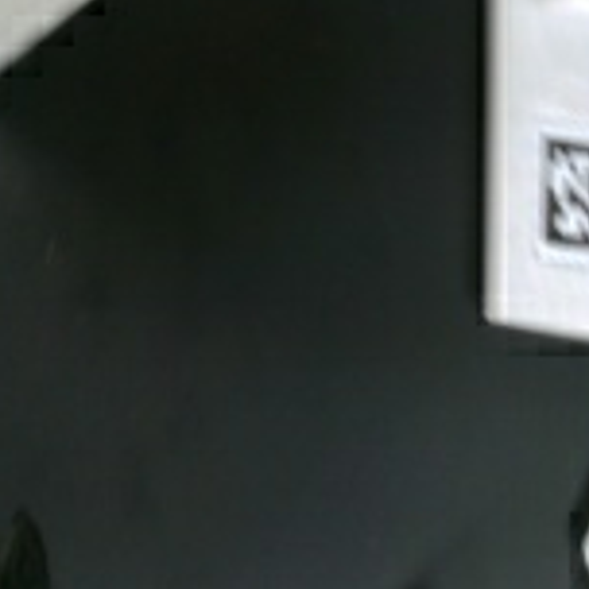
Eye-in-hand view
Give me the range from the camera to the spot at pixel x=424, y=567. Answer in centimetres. 20.3
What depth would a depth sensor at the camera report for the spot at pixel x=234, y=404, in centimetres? 19.9
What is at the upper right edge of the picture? It is a white object, partly out of view, with a square black-and-white marker on it.
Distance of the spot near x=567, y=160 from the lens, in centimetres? 19.8
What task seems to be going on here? The photo doesn't show enough to tell what task is going on, as nothing is clearly being held or moved.
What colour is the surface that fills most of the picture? It is a very dark grey, close to black.
